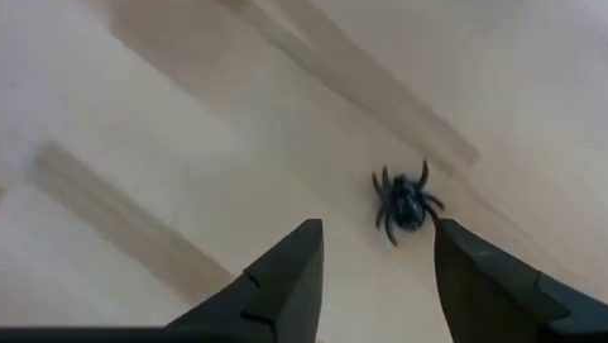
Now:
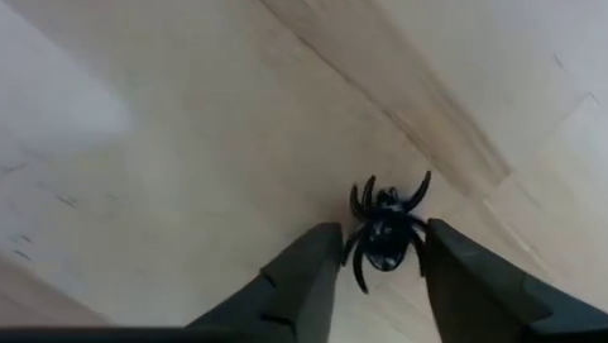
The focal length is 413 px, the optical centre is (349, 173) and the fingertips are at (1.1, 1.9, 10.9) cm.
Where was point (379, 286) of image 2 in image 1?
[407, 242]
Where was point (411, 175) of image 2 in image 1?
[410, 163]
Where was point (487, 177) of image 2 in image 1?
[462, 161]
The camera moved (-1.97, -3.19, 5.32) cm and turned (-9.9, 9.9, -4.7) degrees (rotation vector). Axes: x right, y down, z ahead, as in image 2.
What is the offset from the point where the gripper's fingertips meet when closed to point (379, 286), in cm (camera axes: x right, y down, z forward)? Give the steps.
In image 1: (407, 242)
Lens distortion: small
With the camera's turn undone = (407, 242) rotated by (9.9, -9.9, 4.7) degrees = (332, 171)
Shift in y = 171 - 286 = -115 px
Pixels from centre = 171 - 173 = -2 px
Depth = (focal length * move down - pixels from centre * move ahead) / shift = (413 * (-3.19) - (-2) * 5.32) / (-115) = (-1317.47 - (-10.64)) / (-115) = -1306.83 / (-115) = 11.4 cm
Right of the camera = (x - centre x) * depth / focal length = (379 - 349) * 11.4 / 413 = 0.8 cm
Down from the camera = (y - centre y) * depth / focal length = (286 - 173) * 11.4 / 413 = 3.1 cm
Offset = (right, down, depth) - fingertips = (0.8, 3.1, 11.4) - (1.1, 1.9, 10.9) = (-0.3, 1.2, 0.5) cm
Between the fingers? maybe
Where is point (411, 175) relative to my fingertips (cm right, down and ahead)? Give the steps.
In image 1: (410, 163)
Lens distortion: small
With the camera's turn undone = (410, 163) rotated by (9.9, -9.9, 4.7) degrees = (342, 93)
Shift in y = 93 - 175 = -82 px
Pixels from centre = 93 - 173 = -80 px
Depth = (focal length * move down - pixels from centre * move ahead) / shift = (413 * (-3.19) - (-80) * 5.32) / (-82) = (-1317.47 - (-425.6)) / (-82) = -891.87 / (-82) = 10.9 cm
Right of the camera = (x - centre x) * depth / focal length = (411 - 349) * 10.9 / 413 = 1.6 cm
Down from the camera = (y - centre y) * depth / focal length = (175 - 173) * 10.9 / 413 = 0.1 cm
Offset = (right, down, depth) - fingertips = (1.6, 0.1, 10.9) - (1.1, 1.9, 10.9) = (0.5, -1.8, 0.0) cm
Between the fingers? maybe
